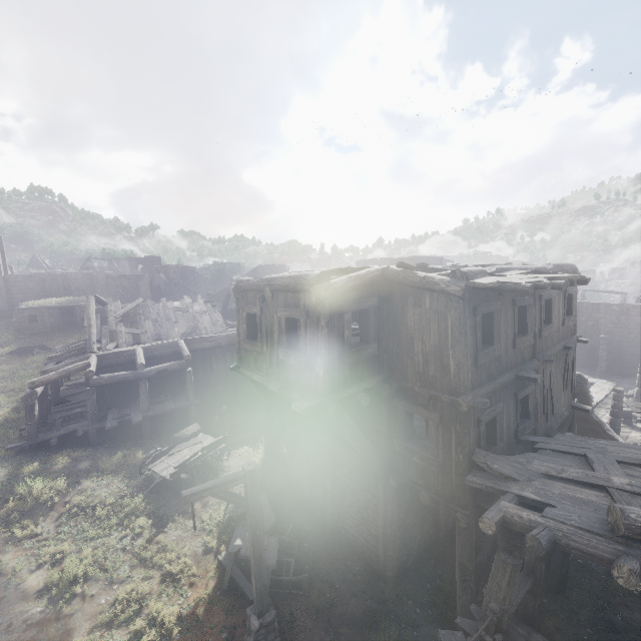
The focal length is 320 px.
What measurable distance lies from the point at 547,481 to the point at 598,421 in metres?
15.0

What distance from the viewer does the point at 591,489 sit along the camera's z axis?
6273 millimetres

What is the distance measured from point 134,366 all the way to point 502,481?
61.3ft

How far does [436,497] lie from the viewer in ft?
26.8

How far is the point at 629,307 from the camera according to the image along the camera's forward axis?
3036 cm

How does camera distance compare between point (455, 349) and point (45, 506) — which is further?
point (45, 506)

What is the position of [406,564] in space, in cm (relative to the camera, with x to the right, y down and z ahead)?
(267, 760, 998)

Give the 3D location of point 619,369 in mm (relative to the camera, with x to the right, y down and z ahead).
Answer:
(29282, 4758, 31391)

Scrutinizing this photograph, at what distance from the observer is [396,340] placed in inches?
346

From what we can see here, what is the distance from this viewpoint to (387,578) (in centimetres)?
945

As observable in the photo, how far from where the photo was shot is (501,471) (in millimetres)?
7004

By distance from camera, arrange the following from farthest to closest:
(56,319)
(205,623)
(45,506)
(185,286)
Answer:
(185,286)
(56,319)
(45,506)
(205,623)

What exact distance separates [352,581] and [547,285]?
9.76 meters

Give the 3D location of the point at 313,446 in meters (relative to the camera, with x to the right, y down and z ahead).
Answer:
(-0.24, 4.67, 11.90)

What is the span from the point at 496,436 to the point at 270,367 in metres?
6.49

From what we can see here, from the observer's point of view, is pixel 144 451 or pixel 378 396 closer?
pixel 378 396

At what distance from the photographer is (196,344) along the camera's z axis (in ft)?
66.0

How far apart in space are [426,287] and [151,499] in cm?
1271

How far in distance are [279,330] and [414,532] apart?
777cm

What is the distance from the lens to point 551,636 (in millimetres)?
8266

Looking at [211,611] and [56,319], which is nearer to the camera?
[211,611]

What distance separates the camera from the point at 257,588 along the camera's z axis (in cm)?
713

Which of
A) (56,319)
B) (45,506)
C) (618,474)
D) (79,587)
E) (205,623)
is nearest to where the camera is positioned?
(618,474)
